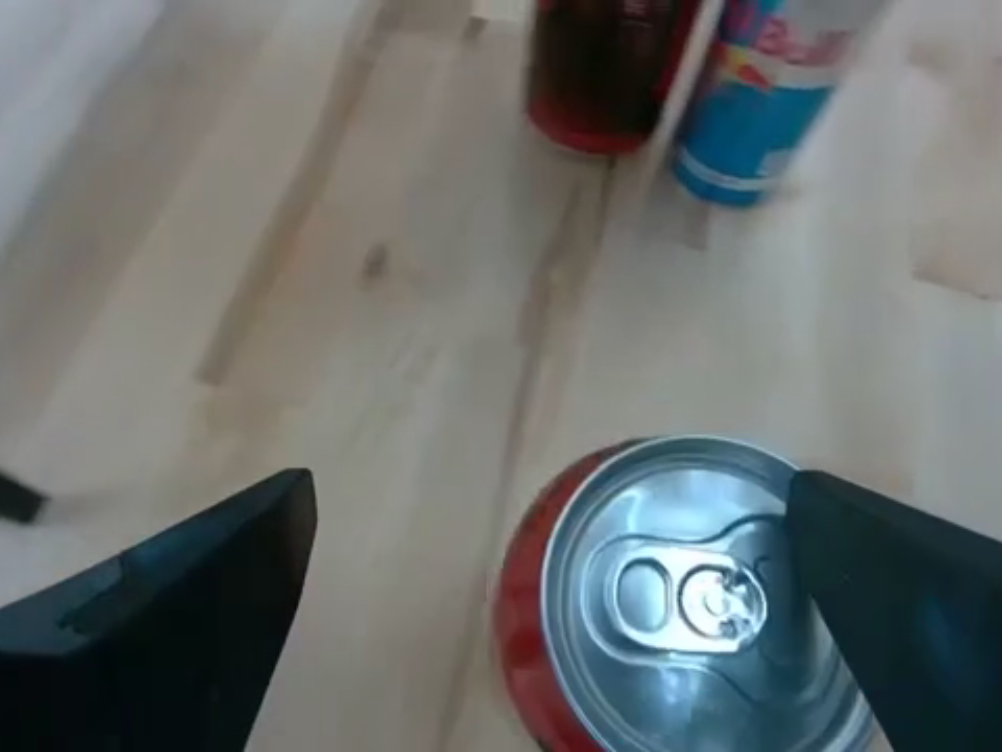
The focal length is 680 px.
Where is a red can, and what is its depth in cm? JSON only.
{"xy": [608, 42], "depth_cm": 24.4}
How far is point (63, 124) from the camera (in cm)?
28.9
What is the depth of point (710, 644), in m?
0.10
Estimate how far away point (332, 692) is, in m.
0.20
